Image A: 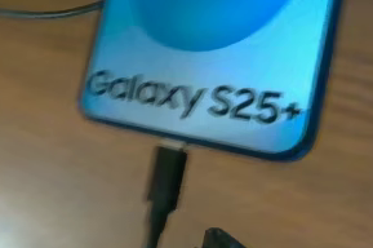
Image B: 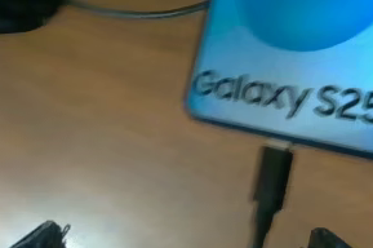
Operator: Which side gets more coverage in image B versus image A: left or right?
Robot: left
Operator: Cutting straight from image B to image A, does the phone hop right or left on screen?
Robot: left
